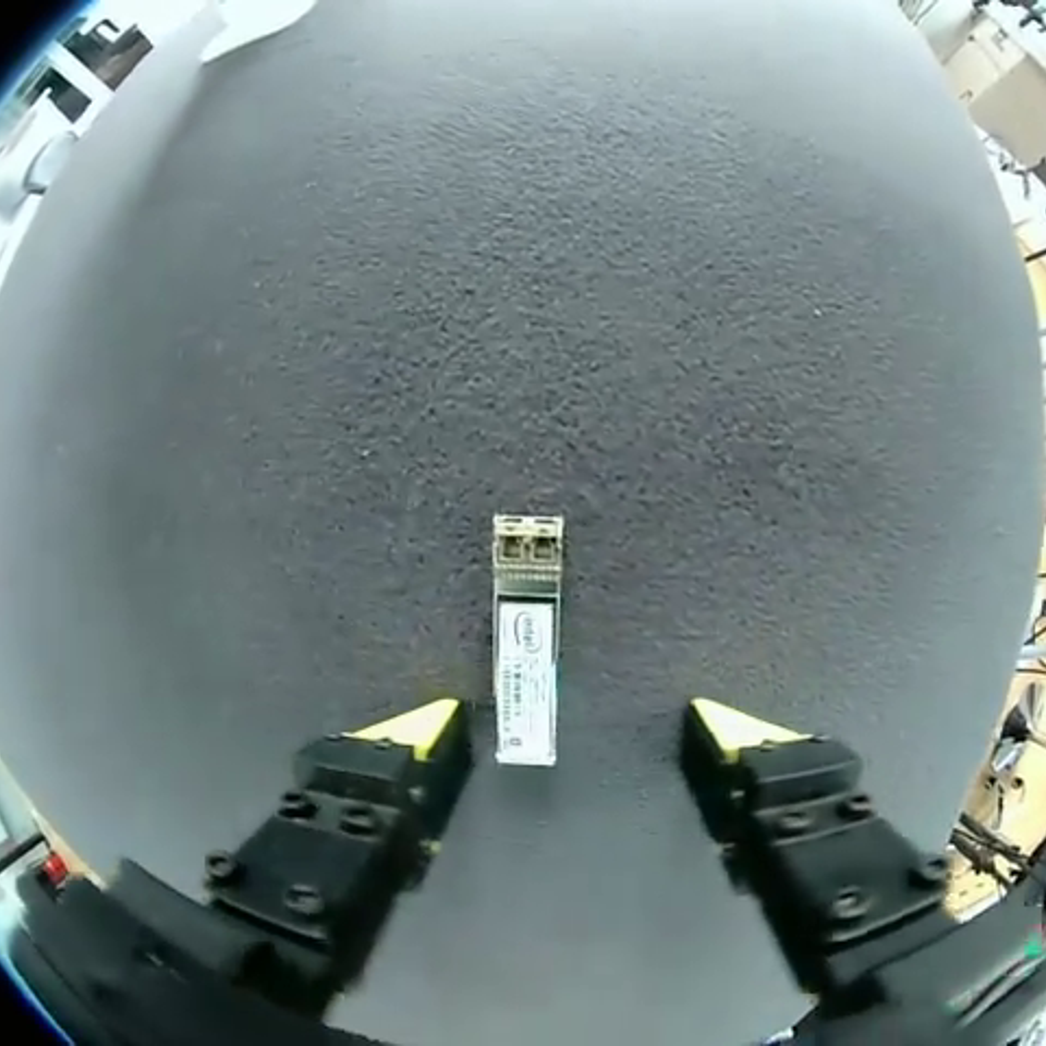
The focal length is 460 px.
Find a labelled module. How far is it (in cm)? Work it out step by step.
Position in the image: (526, 543)
Edge pixels: (493, 640), (558, 640)
Apparent span = 558 − 493 = 65 px
Actual span ≈ 1.3 cm
Depth = focal length × actual span / apparent span = 460 × 1.3 / 65 = 9.2 cm
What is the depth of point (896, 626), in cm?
9.9
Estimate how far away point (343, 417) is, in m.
0.093
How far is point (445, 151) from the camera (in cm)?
9.1
